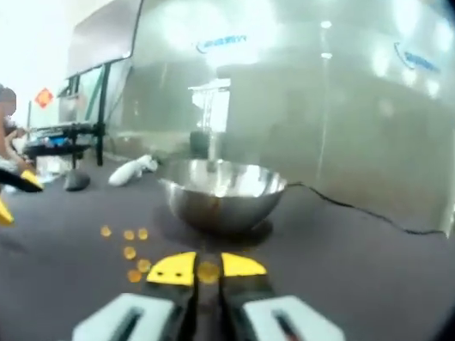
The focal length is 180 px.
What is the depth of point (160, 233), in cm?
25.1
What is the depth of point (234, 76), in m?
0.602
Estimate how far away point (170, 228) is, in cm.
26.6
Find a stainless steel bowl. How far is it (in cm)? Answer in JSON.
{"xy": [221, 197], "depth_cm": 18.1}
